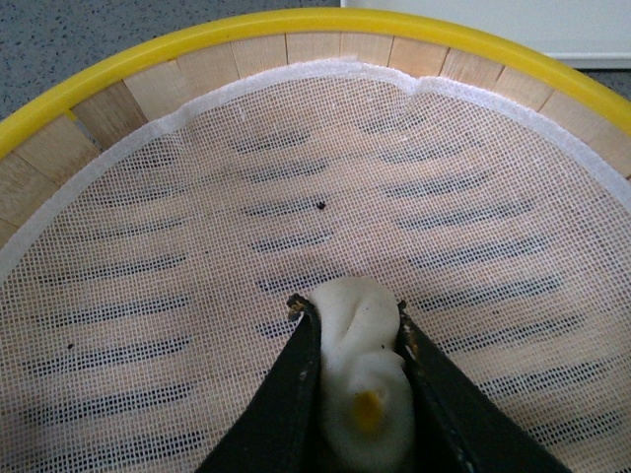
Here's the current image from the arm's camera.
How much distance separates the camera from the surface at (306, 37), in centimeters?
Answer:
12.5cm
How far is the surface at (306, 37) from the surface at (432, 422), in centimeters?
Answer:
11.4cm
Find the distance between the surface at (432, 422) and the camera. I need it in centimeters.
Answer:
6.9cm
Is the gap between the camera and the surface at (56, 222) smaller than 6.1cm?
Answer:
no
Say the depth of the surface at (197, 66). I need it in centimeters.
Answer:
12.4cm
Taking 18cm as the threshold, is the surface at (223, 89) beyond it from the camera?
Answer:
no
